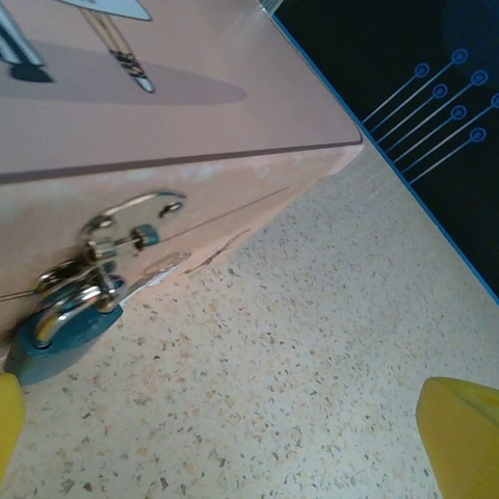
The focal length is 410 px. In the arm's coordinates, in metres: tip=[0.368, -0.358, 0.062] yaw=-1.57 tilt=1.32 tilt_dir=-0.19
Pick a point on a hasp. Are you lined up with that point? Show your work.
Hasp: pixel (125, 224)
Spot straight below the gripper: (122, 453)
Gap right in the picture ≈ -0.038 m
Gap up in the picture ≈ 0.012 m
Picture right, in the arm's axes = (cos(yaw), sin(yaw)) = (cos(-1.57), sin(-1.57)) = (0.001, -1.000)
Picture up, in the arm's axes = (-sin(yaw), cos(yaw)) = (1.000, 0.001)
Move = gap right × picture right + gap up × picture up = -0.038 × (0.001, -1.000) + 0.012 × (1.000, 0.001) = (0.012, 0.038) m
Goal = tip + move = (0.368, -0.358) + (0.012, 0.038) = (0.380, -0.320) m
Distance to move = √(0.012² + 0.038²) = 0.040 m
Lined up (within 0.02 m)? 0.040 ≥ 0.02, so no
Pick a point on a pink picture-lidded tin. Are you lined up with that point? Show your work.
Pink picture-lidded tin: pixel (88, 114)
Spot straight below the gripper: (122, 453)
Gap right in the picture ≈ -0.052 m
Gap up in the picture ≈ 0.016 m
Picture right, in the arm's axes = (cos(yaw), sin(yaw)) = (cos(-1.57), sin(-1.57)) = (0.001, -1.000)
Picture up, in the arm's axes = (-sin(yaw), cos(yaw)) = (1.000, 0.001)
Move = gap right × picture right + gap up × picture up = -0.052 × (0.001, -1.000) + 0.016 × (1.000, 0.001) = (0.016, 0.052) m
Goal = tip + move = (0.368, -0.358) + (0.016, 0.052) = (0.384, -0.306) m
Distance to move = √(0.016² + 0.052²) = 0.054 m
Lined up (within 0.02 m)? 0.054 ≥ 0.02, so no
